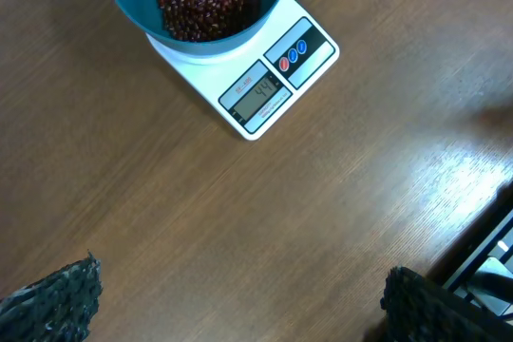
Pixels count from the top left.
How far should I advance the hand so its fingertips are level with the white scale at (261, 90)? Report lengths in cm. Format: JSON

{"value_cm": 28.3}

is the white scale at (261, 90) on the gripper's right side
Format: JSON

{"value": true}

